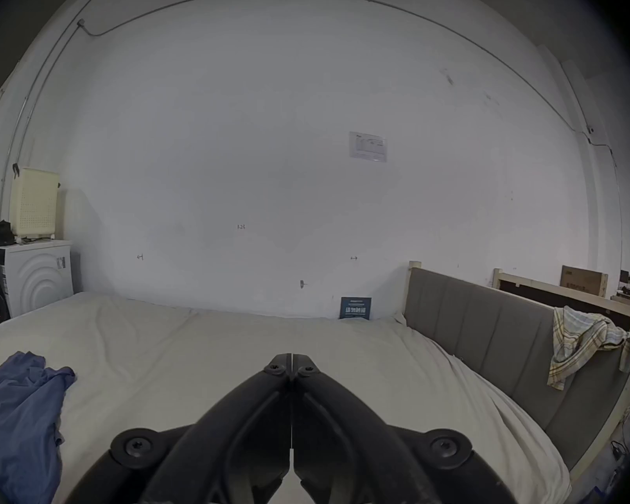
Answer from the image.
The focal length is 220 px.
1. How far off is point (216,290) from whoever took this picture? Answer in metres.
1.115 metres or so.
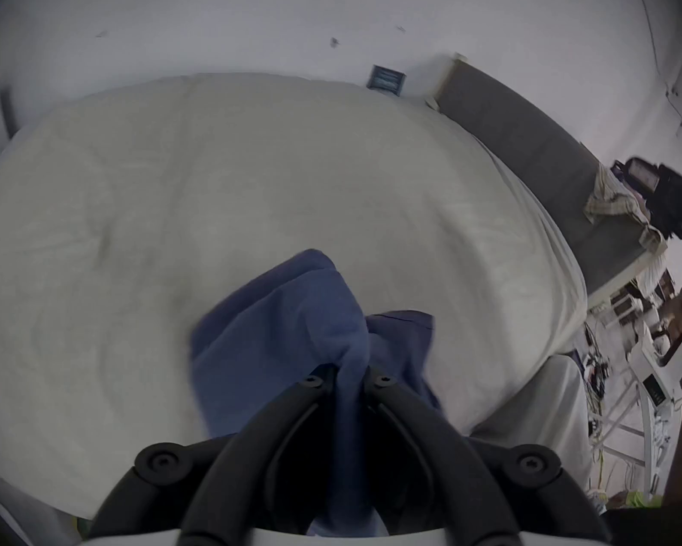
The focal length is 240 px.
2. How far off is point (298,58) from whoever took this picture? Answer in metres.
0.735 metres or so.
